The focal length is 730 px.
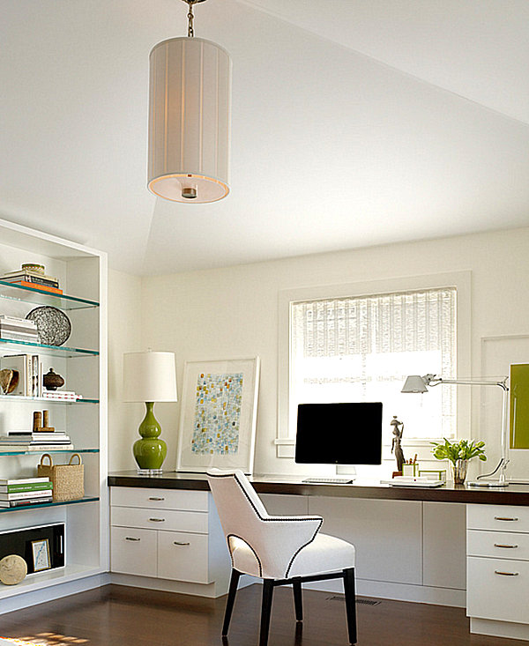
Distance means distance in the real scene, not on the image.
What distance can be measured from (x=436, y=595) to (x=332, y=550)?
121 cm

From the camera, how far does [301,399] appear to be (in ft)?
17.6

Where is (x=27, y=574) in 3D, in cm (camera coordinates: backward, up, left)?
(-467, -161, 152)

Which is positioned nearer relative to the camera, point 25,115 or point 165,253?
point 25,115

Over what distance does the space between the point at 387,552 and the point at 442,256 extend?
2.01 metres

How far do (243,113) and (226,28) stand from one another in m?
0.64

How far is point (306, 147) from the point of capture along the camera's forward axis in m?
4.24

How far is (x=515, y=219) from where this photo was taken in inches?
180

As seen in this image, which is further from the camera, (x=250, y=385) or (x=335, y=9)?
(x=250, y=385)

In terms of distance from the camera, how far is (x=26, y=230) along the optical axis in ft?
15.3

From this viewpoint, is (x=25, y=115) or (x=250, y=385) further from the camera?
(x=250, y=385)

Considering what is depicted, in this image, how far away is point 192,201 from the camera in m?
2.71

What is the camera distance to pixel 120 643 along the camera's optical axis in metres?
3.77

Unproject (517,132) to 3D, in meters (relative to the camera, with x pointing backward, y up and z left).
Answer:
(-3.88, 1.02, -1.35)

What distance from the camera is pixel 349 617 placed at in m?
3.77

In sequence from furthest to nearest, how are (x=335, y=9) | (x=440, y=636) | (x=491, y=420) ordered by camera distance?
(x=491, y=420) > (x=440, y=636) > (x=335, y=9)

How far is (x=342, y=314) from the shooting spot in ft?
17.3

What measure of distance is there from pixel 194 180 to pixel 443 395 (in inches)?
112

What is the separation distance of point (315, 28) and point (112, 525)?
11.6ft

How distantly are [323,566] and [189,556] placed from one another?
1.31 m

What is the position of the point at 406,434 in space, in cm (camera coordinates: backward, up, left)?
(-494, -76, -97)

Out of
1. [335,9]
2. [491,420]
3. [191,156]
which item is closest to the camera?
[191,156]

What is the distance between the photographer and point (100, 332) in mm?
5172
